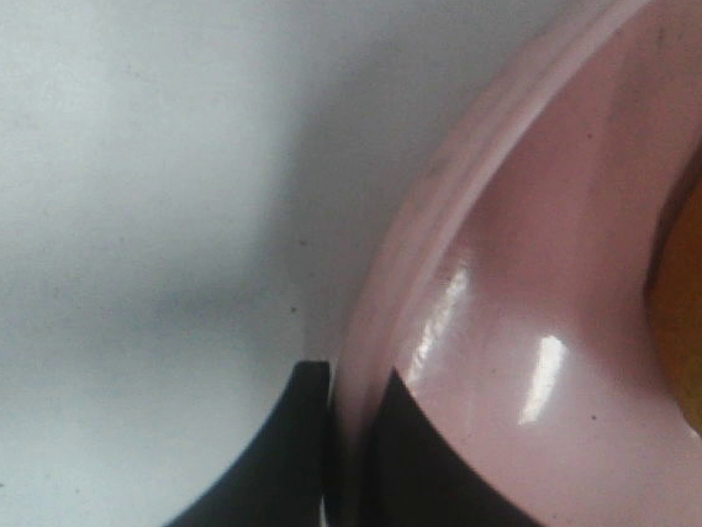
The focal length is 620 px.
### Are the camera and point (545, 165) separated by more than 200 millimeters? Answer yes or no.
no

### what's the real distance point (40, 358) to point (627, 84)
125 millimeters

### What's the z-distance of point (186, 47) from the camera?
111 millimeters

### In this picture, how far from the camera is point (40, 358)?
124 millimeters

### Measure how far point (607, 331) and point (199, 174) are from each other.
91 millimeters

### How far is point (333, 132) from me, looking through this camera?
124 millimeters

